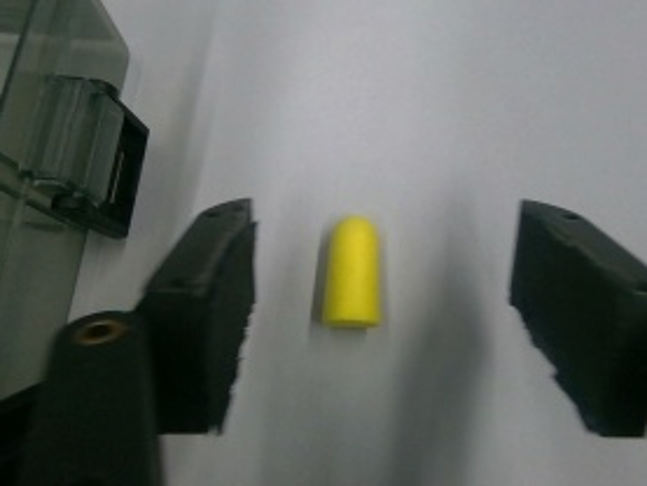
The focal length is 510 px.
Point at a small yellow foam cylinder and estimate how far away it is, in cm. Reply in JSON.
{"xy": [351, 272], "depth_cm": 10.8}
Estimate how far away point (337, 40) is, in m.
0.14
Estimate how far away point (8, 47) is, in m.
0.13
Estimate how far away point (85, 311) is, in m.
0.12
